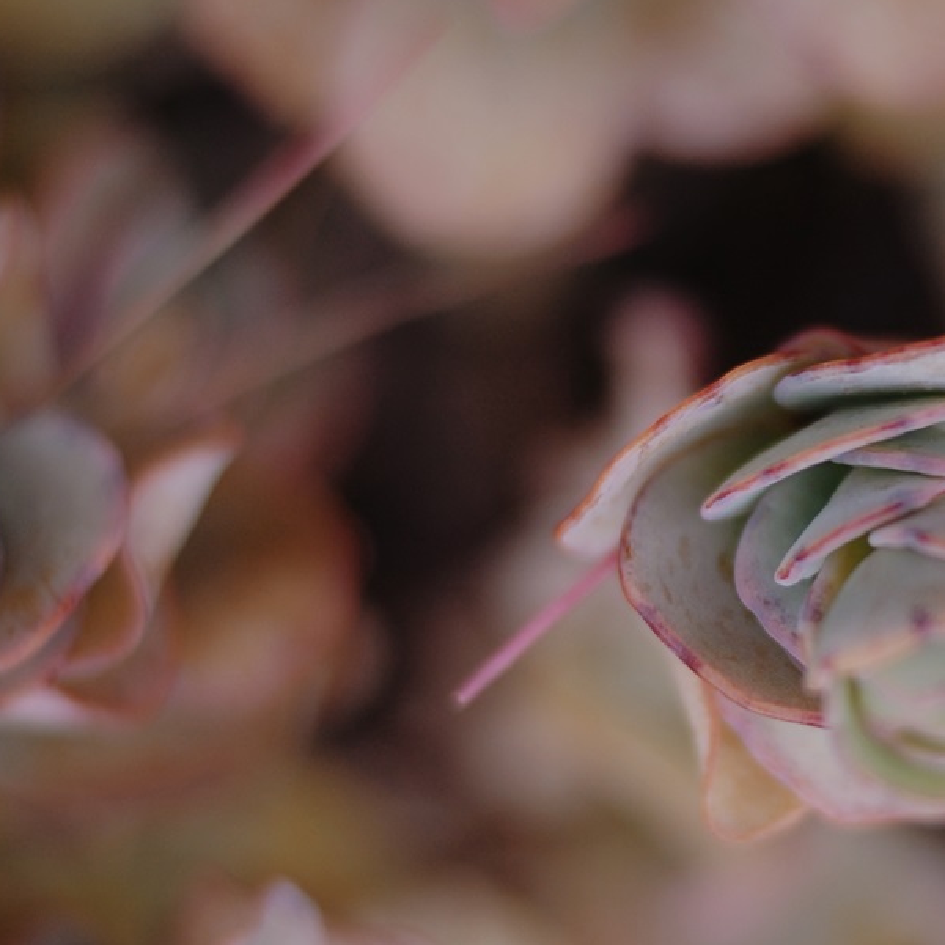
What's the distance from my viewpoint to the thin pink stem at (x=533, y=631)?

Looks like 23.8 centimeters.

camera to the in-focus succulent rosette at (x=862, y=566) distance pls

Its depth is about 21.8 centimeters.

